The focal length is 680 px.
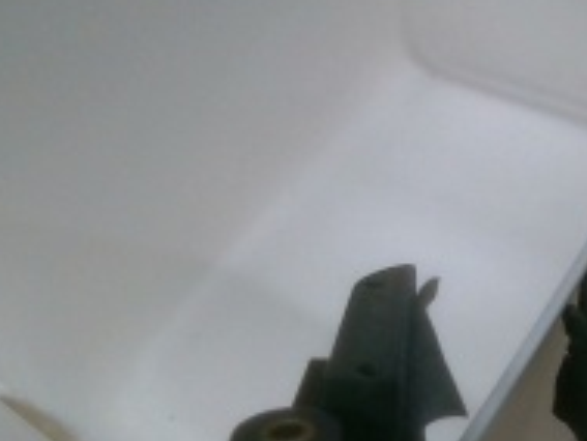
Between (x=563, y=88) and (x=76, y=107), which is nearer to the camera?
(x=76, y=107)

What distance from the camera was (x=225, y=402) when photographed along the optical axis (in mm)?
259

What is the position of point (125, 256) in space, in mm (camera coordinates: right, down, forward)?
(-62, 14, 277)

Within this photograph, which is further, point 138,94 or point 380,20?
point 380,20

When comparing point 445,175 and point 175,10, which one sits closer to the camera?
point 175,10

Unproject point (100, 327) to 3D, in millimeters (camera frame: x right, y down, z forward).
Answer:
(-71, 41, 273)

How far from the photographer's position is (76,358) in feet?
0.88

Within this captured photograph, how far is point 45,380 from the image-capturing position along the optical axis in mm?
261

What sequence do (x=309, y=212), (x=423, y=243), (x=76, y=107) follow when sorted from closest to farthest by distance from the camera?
(x=76, y=107), (x=423, y=243), (x=309, y=212)

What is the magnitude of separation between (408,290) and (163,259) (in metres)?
0.20

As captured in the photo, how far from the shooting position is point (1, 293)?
253mm

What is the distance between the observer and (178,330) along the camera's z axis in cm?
28.4

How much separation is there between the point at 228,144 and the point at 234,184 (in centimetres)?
1.7

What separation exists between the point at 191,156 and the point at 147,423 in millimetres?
104

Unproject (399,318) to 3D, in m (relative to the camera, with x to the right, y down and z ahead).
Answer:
(0.014, 0.013, 0.086)

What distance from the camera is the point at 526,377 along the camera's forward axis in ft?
0.30

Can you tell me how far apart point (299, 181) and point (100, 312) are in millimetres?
100

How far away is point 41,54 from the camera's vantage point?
24.5 cm

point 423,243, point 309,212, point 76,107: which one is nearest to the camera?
point 76,107

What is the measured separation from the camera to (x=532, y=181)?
28.5 centimetres

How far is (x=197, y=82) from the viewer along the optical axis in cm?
28.0

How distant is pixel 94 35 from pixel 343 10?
112mm

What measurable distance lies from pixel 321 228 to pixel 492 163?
3.24 inches
